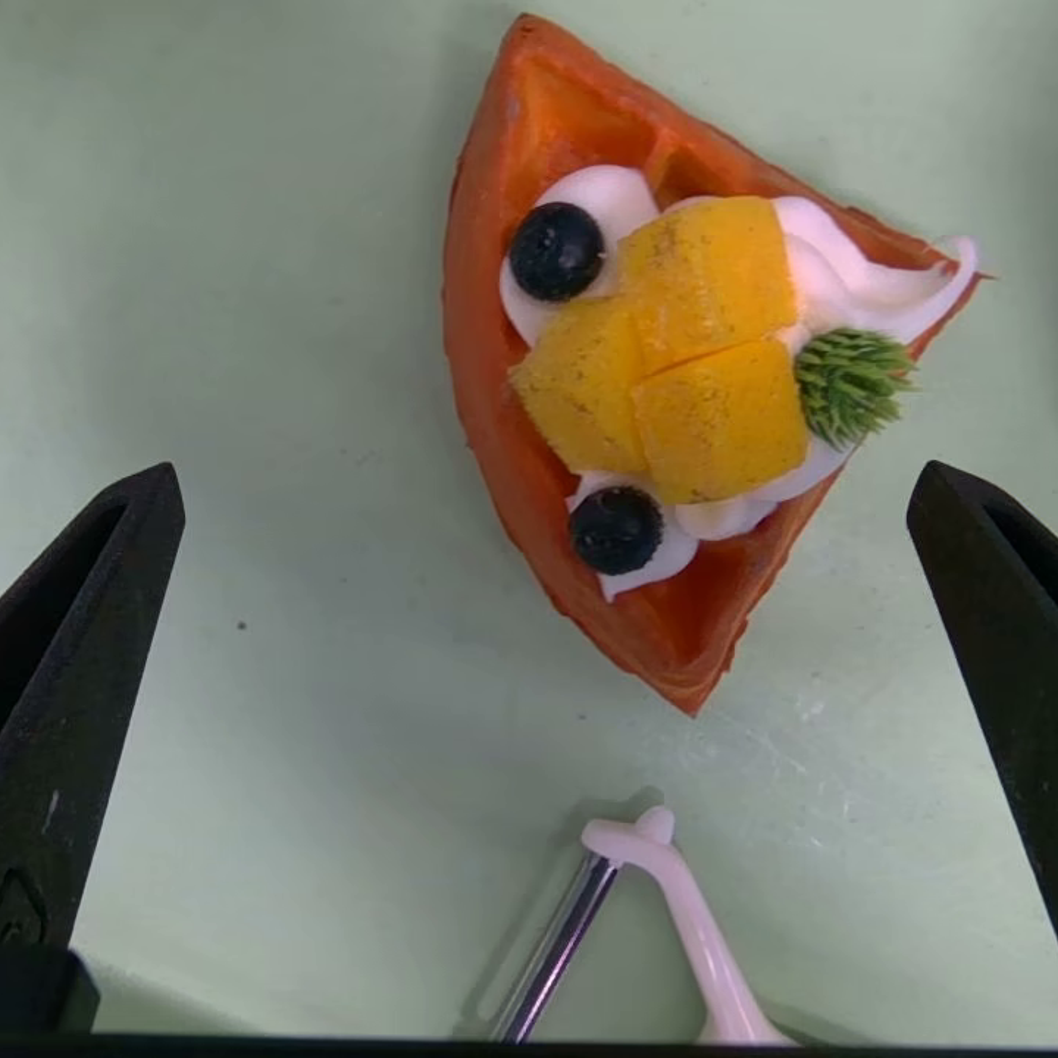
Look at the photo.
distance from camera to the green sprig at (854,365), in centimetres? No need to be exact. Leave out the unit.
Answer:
12
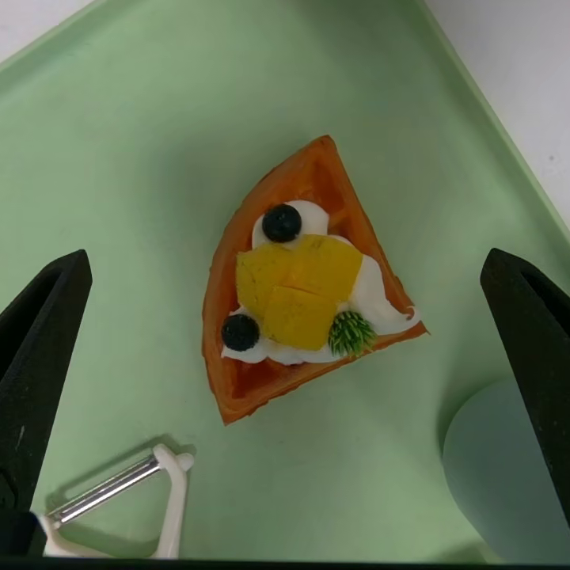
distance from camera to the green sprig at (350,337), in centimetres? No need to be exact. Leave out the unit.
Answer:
17
